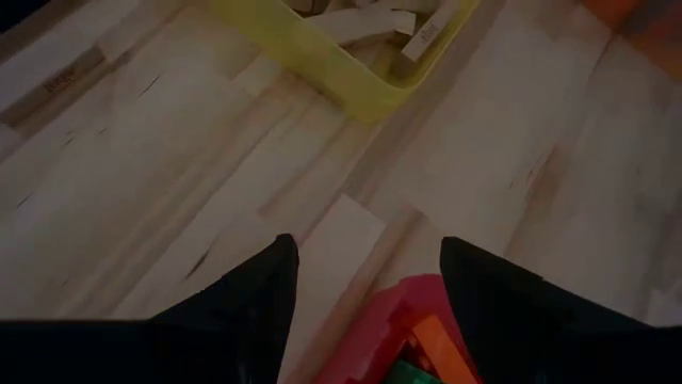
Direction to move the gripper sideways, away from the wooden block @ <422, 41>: left.
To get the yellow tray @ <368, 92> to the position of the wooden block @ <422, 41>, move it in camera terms 4.8 centimeters right, 5.7 centimeters up and 4.8 centimeters forward.
